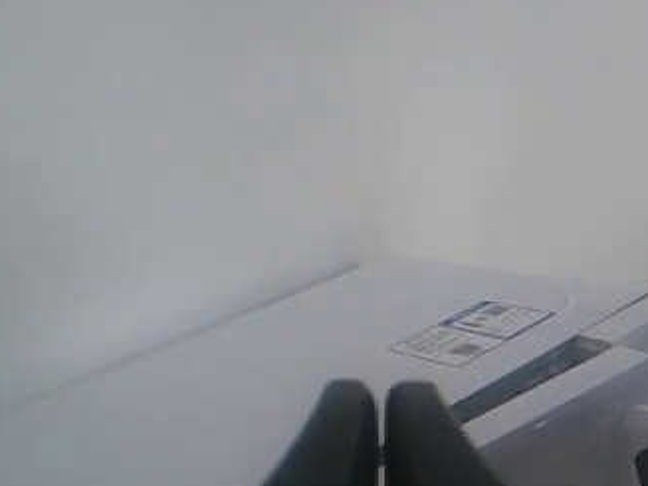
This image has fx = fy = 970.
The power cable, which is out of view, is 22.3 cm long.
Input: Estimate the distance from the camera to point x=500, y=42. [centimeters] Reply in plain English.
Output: The depth of point x=500, y=42 is 88.9 centimeters.
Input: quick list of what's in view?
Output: white appliance-like surface, label, dark gripper fingers, pale walls
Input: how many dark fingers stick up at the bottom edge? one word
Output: two
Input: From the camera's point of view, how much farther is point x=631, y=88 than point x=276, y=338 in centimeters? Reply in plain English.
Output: Point x=631, y=88 is farther from the camera than point x=276, y=338 by 31.8 centimeters.
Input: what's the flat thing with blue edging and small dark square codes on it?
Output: a printed label or sticker
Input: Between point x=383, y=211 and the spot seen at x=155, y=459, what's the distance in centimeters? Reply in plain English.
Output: Straight-line distance, point x=383, y=211 to the spot seen at x=155, y=459: 35.8 centimeters.
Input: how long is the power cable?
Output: The power cable is 22.3 cm long.
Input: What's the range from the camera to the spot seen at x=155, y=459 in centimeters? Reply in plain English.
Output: In this image, the depth of the spot seen at x=155, y=459 is roughly 54.0 centimeters.
